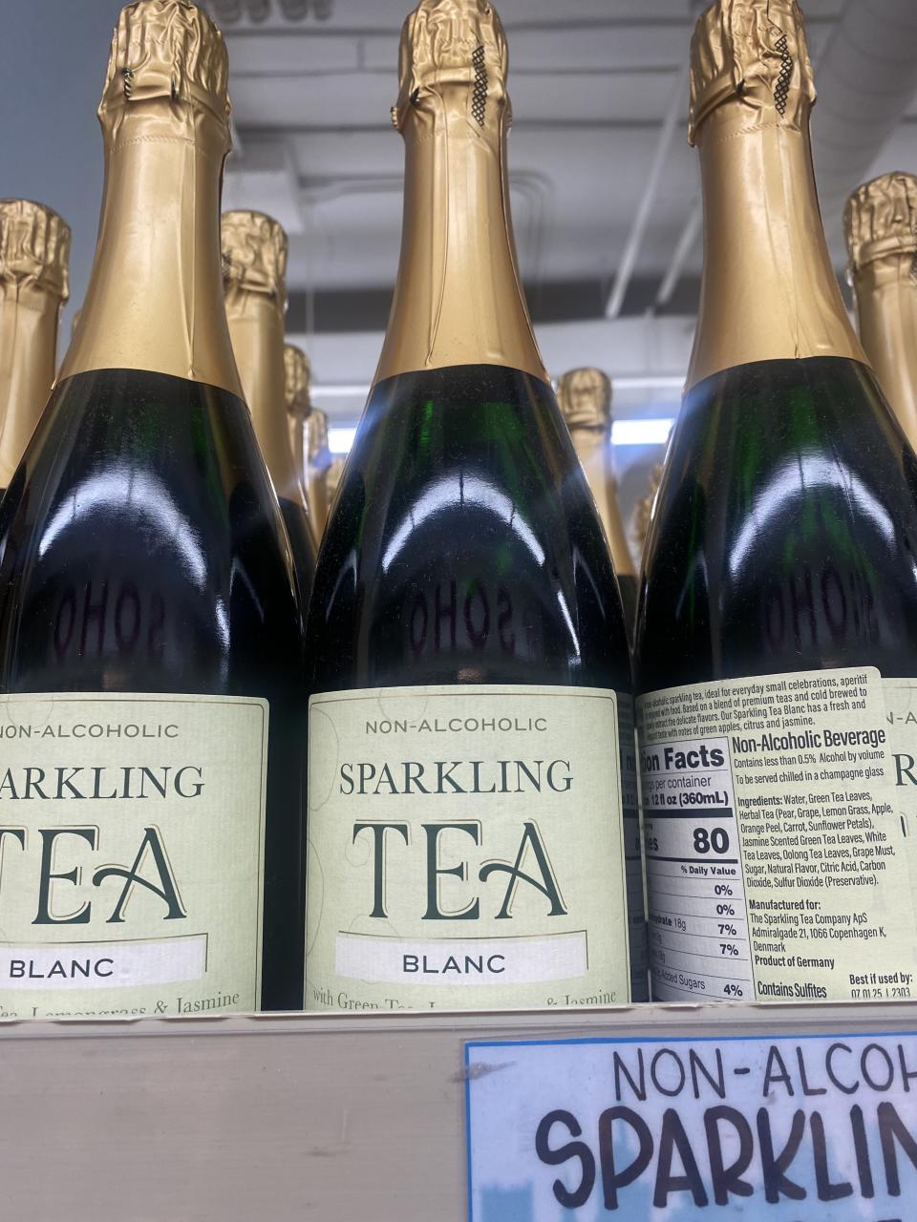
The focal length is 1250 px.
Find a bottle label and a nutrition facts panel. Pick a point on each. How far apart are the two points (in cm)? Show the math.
Bottle label: at (465, 850), depth ≈ 30.5 cm
Nutrition facts panel: at (693, 873), depth ≈ 32.8 cm
Gap in the image plane ≈ 6.1 cm
Depth gap = 32.8 - 30.5 = 2.3 cm
Total distance = sqrt(gap in the image plane^2 + depth gap^2) = sqrt(6.1^2 + 2.3^2) = 6.5 cm
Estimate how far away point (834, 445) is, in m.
0.39
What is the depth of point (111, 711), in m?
0.31
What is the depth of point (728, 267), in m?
0.41
